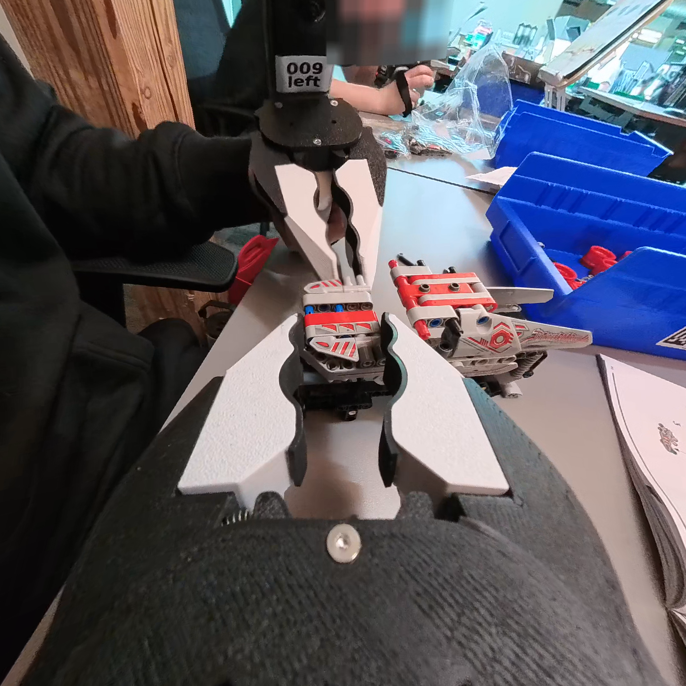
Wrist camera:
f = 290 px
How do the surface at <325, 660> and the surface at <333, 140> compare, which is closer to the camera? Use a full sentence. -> In the comparison between the surface at <325, 660> and the surface at <333, 140>, the closer to the camera is the surface at <325, 660>.
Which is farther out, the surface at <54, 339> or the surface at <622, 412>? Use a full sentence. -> Seen from the camera, of the surface at <54, 339> and the surface at <622, 412> the further one is the surface at <622, 412>.
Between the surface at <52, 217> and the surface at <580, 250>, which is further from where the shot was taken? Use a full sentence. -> Of the pair the surface at <580, 250> and the surface at <52, 217>, the one farther out is the surface at <580, 250>.
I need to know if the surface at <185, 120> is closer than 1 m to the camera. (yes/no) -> yes
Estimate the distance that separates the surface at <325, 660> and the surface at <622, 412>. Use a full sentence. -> In the real scene, the surface at <325, 660> and the surface at <622, 412> are separated by 0.298 m, point to point.
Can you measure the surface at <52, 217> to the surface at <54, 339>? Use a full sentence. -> The vector from the surface at <52, 217> to the surface at <54, 339> has a length of 0.172 m.
